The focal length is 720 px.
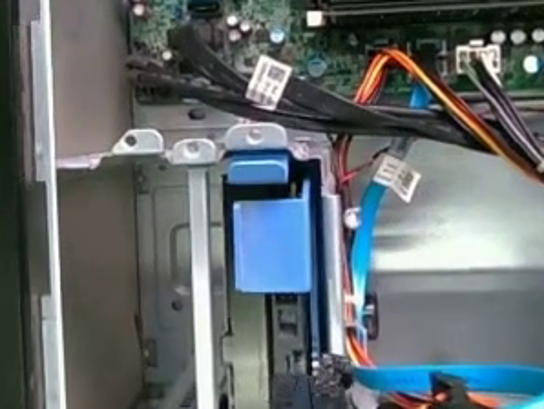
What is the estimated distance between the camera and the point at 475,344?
14.29 inches

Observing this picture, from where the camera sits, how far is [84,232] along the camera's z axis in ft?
0.962

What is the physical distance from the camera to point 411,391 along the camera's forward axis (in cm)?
24.8

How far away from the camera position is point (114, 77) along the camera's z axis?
329 millimetres

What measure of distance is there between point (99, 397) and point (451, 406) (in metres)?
0.172

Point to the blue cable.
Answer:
(524, 382)

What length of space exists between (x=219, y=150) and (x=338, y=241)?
4.5 cm

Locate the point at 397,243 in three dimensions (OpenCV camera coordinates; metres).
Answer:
(0.062, 0.019, 0.362)

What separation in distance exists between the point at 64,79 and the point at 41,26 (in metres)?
0.080

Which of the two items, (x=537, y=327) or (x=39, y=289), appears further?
(x=537, y=327)

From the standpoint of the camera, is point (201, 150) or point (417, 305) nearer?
point (201, 150)

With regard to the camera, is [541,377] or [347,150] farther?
[347,150]

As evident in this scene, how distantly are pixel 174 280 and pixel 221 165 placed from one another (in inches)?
6.63

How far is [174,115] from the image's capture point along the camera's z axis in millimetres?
356

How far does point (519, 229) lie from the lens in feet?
1.166

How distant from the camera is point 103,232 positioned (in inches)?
12.48

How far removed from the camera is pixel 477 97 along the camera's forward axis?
0.321 m

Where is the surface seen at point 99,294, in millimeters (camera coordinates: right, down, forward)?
(-72, 37, 308)
